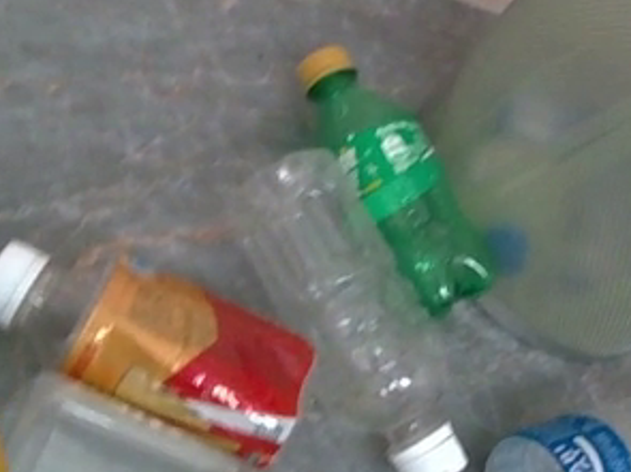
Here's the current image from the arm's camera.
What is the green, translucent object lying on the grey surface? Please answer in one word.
Bottle
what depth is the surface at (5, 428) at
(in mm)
297
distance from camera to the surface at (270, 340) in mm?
353
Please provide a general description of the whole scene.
Several plastic bottles lie on a grey, worn surface, including a green one, a clear one without a label, and one with an orange and red label. Part of a blue-labelled item is visible at the lower right, and a large, pale translucent object with a curved edge occupies the right side. The image is somewhat blurry.
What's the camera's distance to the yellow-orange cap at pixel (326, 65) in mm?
464
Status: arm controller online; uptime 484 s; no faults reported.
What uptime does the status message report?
484 s
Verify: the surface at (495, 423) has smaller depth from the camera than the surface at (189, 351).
no
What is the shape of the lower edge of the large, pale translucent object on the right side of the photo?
Its lower edge is curved.
